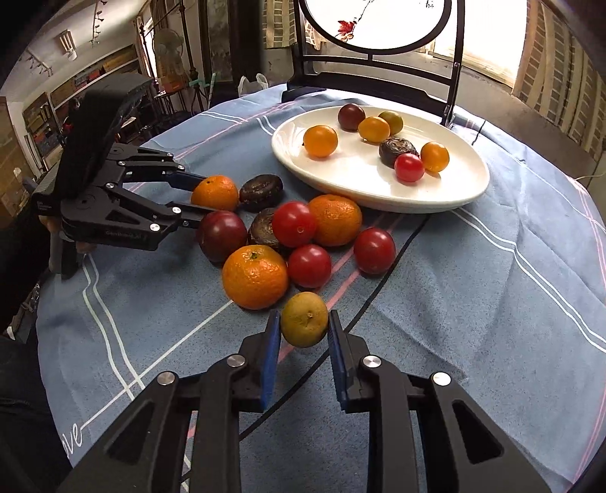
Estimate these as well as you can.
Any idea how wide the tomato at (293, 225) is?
2.8 cm
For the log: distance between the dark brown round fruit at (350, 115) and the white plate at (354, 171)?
12.0 cm
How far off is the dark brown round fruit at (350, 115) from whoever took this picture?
27.7 cm
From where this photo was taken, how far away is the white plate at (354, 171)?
22.9 cm
